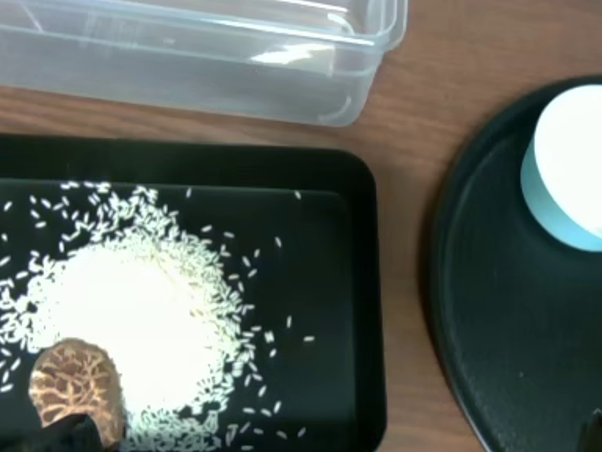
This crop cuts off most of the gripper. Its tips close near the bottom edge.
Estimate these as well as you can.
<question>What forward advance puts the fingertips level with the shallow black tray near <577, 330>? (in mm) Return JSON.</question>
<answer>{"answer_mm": 216}</answer>
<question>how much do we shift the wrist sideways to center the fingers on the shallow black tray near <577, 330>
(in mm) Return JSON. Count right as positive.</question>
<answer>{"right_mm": 159}</answer>
